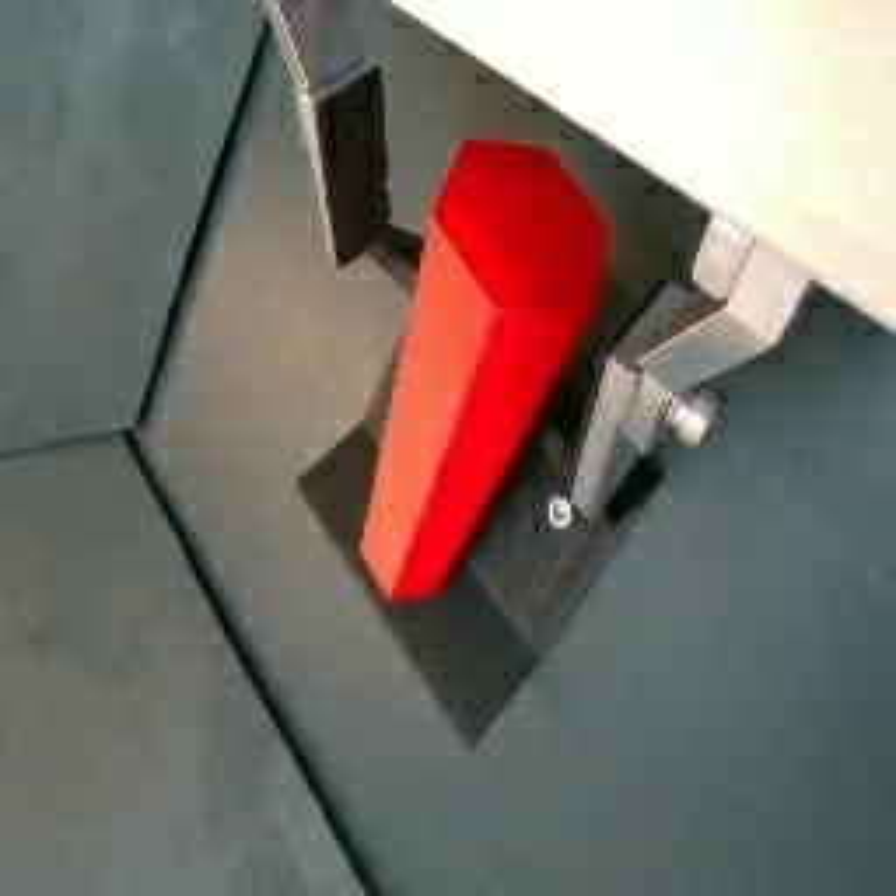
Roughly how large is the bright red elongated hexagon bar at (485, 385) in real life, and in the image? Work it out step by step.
Real size ≈ 13.5 cm
Edge pixels: (442, 581), (539, 147)
Size in pixels = √((539 - 442)² + (581 - 147)²) = 445 px
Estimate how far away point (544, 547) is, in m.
0.227
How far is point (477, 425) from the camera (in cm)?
13.6
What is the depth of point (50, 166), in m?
0.313
